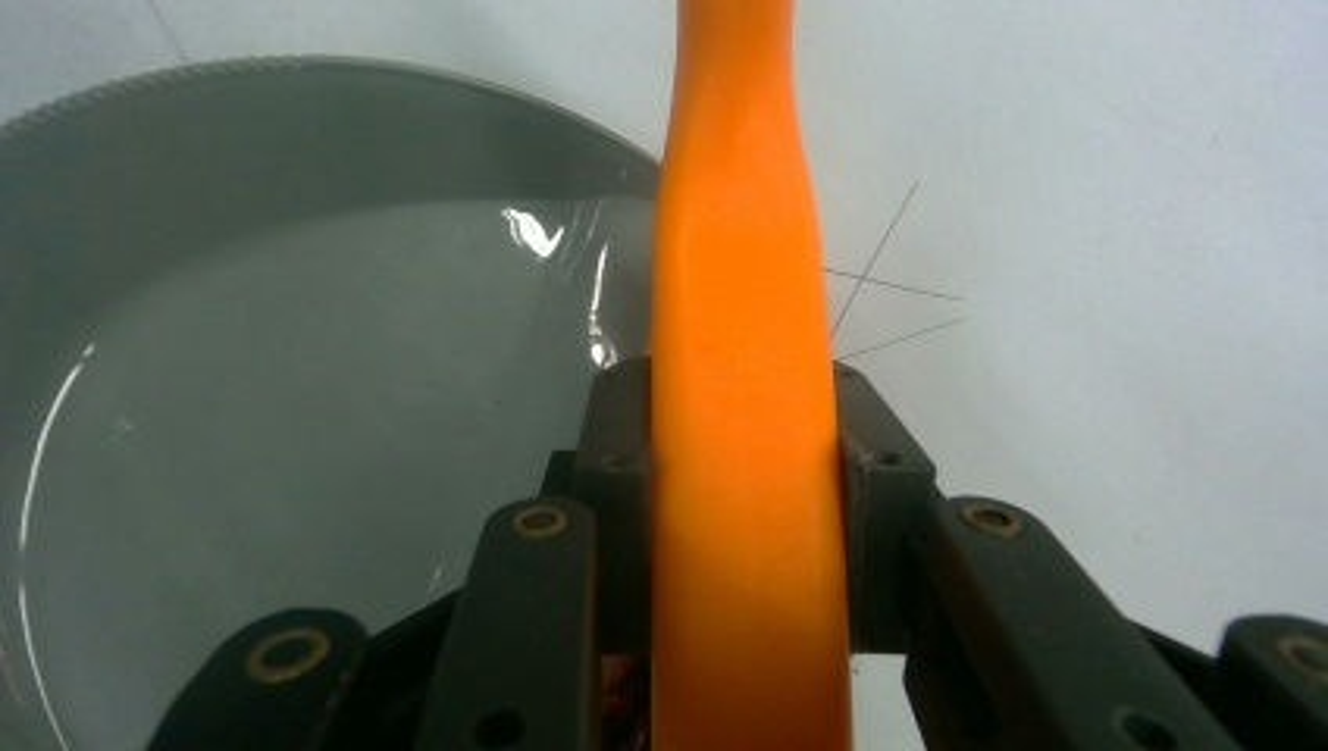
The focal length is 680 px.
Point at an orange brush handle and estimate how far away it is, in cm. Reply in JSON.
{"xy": [750, 649], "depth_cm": 7.4}
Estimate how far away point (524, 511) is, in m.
0.07
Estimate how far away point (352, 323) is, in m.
0.16
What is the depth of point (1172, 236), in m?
0.17
